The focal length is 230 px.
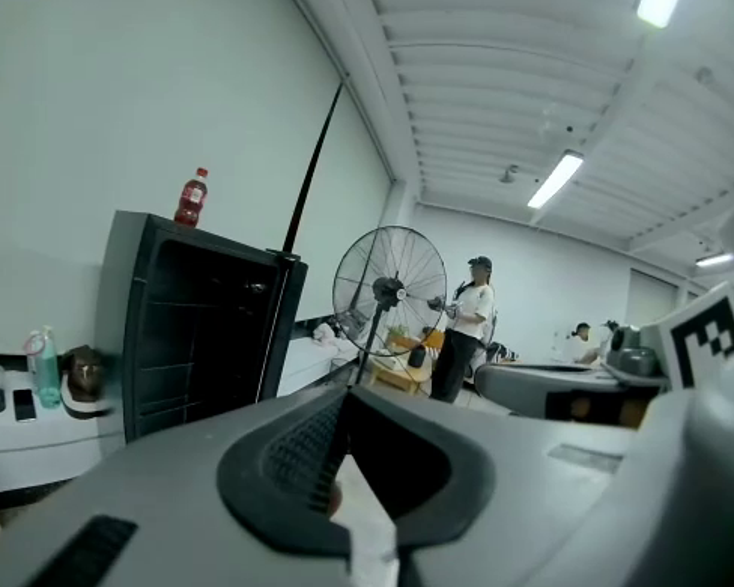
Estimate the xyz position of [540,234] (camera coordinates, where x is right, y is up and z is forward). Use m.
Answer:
(2.912, 0.926, 3.282)

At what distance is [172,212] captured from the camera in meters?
0.669

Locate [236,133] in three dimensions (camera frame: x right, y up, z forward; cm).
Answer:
(-59.8, 75.1, 81.0)

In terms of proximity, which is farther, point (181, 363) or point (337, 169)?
point (337, 169)

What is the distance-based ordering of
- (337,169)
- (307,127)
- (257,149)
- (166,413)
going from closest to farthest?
1. (166,413)
2. (257,149)
3. (307,127)
4. (337,169)

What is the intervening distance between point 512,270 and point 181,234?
13.388 feet

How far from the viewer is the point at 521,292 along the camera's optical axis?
3.326 metres

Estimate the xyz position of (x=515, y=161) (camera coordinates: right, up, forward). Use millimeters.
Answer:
(1868, 1568, 2317)

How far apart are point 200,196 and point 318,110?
51.53 inches

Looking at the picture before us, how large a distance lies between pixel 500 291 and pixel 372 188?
8.362ft

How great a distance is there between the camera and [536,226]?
324.5 centimetres

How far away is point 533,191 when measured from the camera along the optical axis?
2760mm

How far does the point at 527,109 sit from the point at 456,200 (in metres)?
2.139

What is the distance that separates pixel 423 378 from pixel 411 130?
2.708m

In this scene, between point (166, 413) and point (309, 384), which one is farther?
point (309, 384)

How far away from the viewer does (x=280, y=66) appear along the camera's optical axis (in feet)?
2.804

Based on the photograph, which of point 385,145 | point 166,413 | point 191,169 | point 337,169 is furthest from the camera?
point 385,145

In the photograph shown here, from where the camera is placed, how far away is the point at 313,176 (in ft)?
4.725

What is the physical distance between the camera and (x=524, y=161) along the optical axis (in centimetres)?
224.8

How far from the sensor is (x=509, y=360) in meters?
3.217

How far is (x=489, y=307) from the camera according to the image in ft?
5.971

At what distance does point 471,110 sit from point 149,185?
8.702ft
